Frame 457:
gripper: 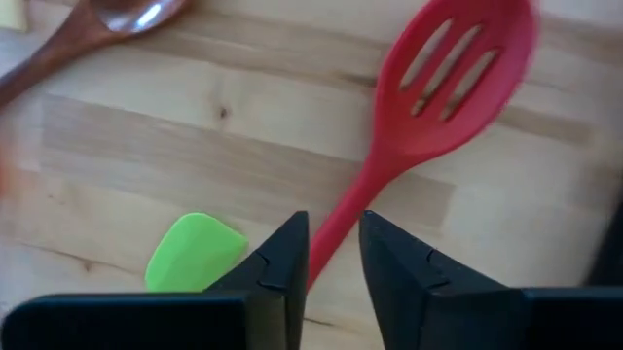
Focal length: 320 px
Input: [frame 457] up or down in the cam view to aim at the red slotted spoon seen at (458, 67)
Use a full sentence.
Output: In image space, the end effector points at the red slotted spoon seen at (458, 67) after moving up.
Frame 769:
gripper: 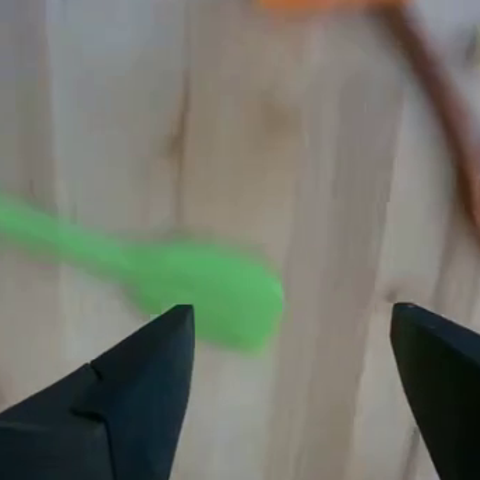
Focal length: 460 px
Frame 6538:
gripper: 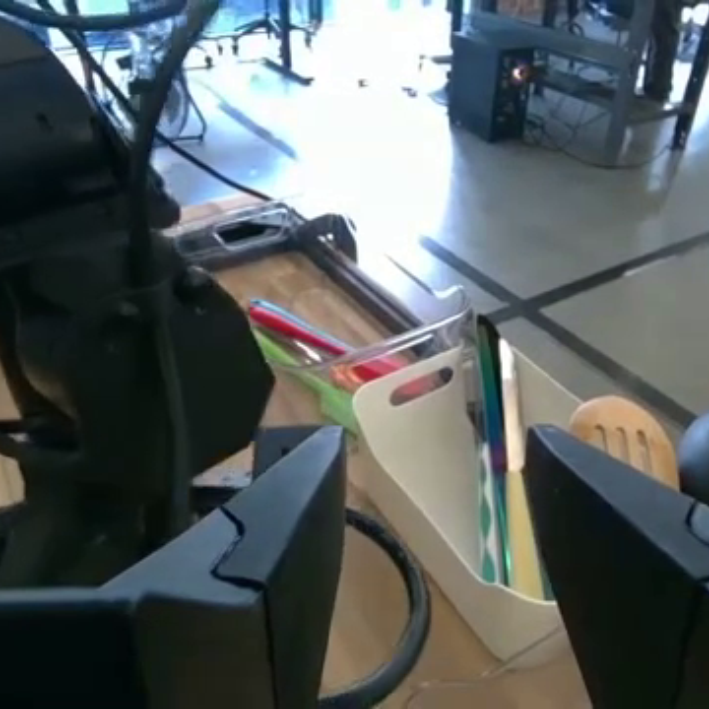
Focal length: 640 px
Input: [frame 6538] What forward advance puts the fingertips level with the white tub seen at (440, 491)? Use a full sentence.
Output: The along-axis distance from the fingertips to the white tub seen at (440, 491) works out to 29.8 centimeters.
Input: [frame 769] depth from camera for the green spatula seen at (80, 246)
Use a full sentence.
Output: Relative to the camera, the green spatula seen at (80, 246) sits at a depth of 17.2 centimeters.
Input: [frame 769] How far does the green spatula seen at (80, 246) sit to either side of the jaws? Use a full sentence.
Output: The lateral offset of the green spatula seen at (80, 246) from the gripper fingertips is 7.8 centimeters left.
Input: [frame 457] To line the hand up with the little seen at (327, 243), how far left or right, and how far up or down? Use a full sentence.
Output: The gripper is lined up with the little seen at (327, 243) once it moves 0.1 centimeters left and 3.9 centimeters down.
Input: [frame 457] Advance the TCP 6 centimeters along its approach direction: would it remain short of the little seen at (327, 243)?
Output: nope
